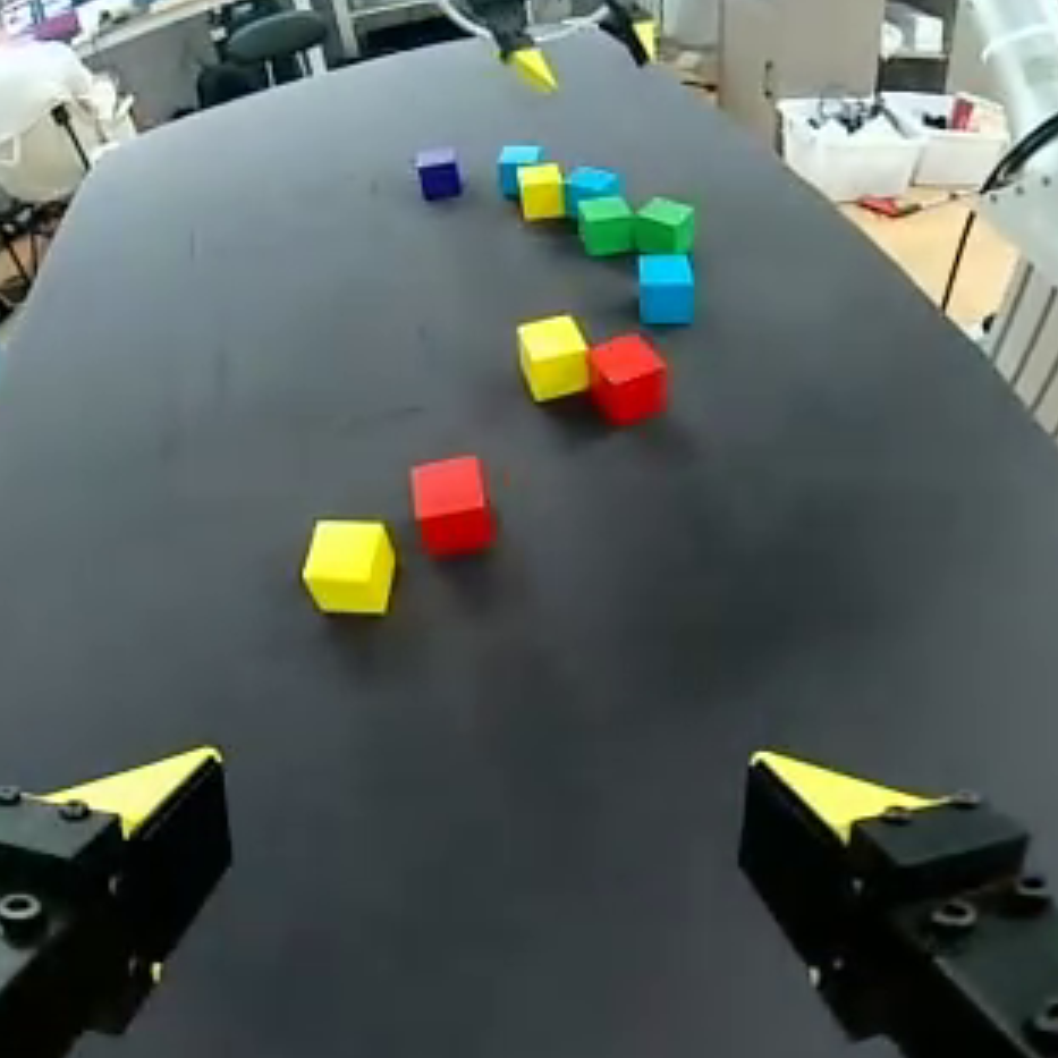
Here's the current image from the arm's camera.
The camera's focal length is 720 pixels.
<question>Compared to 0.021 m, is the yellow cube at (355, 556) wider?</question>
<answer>Yes.</answer>
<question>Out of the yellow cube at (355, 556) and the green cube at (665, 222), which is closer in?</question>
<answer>The yellow cube.</answer>
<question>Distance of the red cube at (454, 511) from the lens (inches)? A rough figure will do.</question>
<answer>12 in.</answer>
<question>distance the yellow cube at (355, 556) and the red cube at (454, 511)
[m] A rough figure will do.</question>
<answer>0.05 m.</answer>
